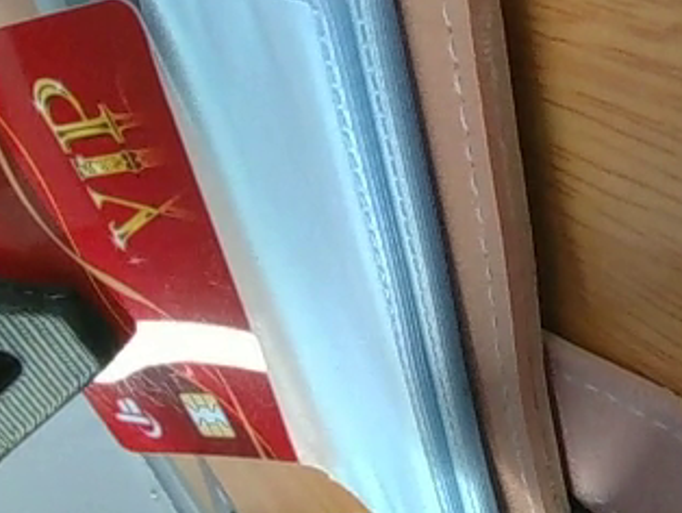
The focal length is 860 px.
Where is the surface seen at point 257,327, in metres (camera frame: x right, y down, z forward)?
(-0.013, 0.012, 0.144)

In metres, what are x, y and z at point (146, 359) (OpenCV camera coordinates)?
(-0.034, 0.019, 0.160)

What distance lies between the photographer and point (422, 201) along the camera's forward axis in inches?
3.12

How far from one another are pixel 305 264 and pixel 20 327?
0.222 feet

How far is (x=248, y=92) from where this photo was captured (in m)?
0.10

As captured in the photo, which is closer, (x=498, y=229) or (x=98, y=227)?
(x=498, y=229)

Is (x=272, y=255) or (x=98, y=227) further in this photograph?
(x=98, y=227)

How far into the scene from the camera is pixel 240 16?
9.5cm

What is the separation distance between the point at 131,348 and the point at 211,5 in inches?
3.02

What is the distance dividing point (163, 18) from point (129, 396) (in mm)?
78

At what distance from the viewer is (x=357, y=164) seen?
0.08 metres

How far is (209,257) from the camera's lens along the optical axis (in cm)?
14.3

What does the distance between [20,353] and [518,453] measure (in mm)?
103

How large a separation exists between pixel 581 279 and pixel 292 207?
4.2 cm

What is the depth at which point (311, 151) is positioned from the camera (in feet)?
0.30

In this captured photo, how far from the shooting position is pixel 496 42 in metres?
0.07

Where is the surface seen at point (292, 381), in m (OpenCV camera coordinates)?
(-0.008, 0.021, 0.143)

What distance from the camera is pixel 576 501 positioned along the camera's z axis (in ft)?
0.29

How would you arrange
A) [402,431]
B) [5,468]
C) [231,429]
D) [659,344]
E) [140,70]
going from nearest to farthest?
[659,344] < [402,431] < [140,70] < [231,429] < [5,468]

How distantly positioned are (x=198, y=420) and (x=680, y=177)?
123 mm

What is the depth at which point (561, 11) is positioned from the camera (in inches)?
2.43

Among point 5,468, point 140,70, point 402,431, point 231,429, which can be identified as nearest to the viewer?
point 402,431
